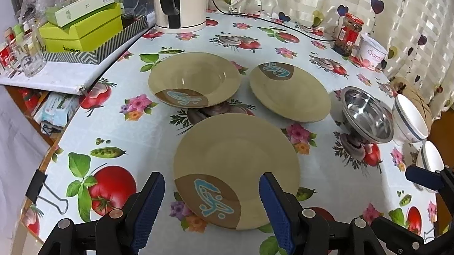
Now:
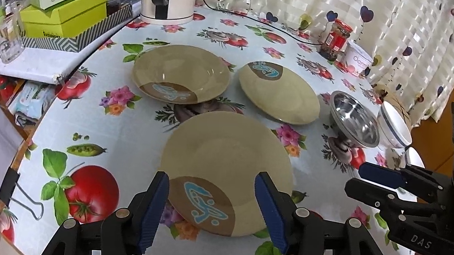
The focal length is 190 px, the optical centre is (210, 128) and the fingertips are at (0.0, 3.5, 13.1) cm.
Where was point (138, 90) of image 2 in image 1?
[155, 97]
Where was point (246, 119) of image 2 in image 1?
[255, 119]
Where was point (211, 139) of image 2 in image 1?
[221, 140]
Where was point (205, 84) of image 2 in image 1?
[216, 88]
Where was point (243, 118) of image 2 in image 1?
[253, 119]
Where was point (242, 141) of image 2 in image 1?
[250, 141]
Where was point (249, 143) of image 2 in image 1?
[257, 142]
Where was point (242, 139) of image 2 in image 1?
[250, 139]
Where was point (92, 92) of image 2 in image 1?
[113, 101]
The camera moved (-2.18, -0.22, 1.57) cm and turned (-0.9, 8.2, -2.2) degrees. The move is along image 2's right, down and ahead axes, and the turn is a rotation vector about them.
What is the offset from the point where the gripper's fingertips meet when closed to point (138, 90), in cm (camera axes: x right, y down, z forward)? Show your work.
Same point in image 1: (155, 97)
Lens distortion: too large to triangulate
Depth by eye ≈ 25.9 cm
Right of the camera ≈ -10.4 cm
Down from the camera ≈ -5.5 cm
From the fingertips = (right, down, depth) - fingertips = (-10.4, -5.5, 25.9) - (0.0, 3.5, 13.1) = (-10.4, -9.0, 12.8) cm
Is that point where the fingertips would close? no
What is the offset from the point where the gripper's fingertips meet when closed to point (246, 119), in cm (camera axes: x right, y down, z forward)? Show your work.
Same point in image 1: (255, 119)
Lens distortion: small
With the camera's turn undone = (255, 119) rotated by (0.9, -8.2, 2.2) degrees = (227, 117)
Parallax in x = 227 - 246 = -19 px
Pixels from centre = 227 - 210 = 17 px
Depth = (focal length · move right - pixels from centre · move ahead) / parallax = (190 · (-2.18) - 17 · 1.57) / (-19) = (-414.2 - 26.69) / (-19) = -440.89 / (-19) = 23.2 cm
Right of the camera = (x - centre x) · depth / focal length = (246 - 210) · 23.2 / 190 = 4.4 cm
Down from the camera = (y - centre y) · depth / focal length = (119 - 128) · 23.2 / 190 = -1.1 cm
From the fingertips = (right, down, depth) - fingertips = (4.4, -1.1, 23.2) - (0.0, 3.5, 13.1) = (4.4, -4.6, 10.1) cm
Is that point where the fingertips would close? no
